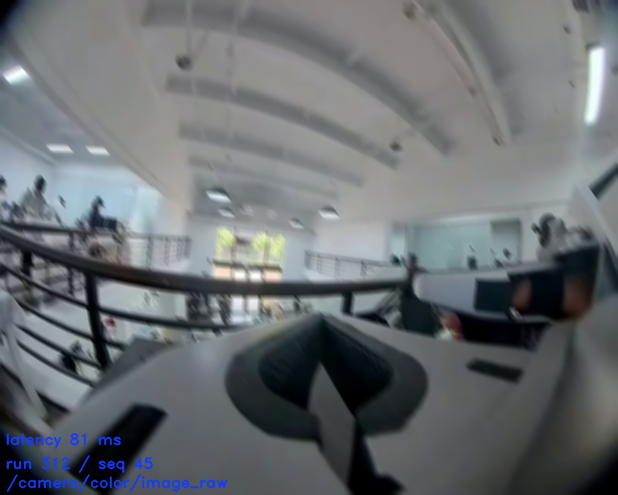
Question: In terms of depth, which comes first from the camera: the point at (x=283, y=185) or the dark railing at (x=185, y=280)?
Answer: The dark railing at (x=185, y=280)

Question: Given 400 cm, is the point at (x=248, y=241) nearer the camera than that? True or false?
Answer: False

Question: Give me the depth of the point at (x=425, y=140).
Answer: Around 250 cm

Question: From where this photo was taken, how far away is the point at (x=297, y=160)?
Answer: Around 448 cm

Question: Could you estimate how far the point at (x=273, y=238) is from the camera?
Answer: Around 715 cm

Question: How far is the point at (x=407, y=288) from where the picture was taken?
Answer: Around 96 cm

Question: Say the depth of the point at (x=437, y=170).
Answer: Around 319 cm

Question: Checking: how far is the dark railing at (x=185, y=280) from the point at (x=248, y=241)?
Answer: Around 653 cm

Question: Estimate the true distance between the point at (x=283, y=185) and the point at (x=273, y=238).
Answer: Around 246 cm

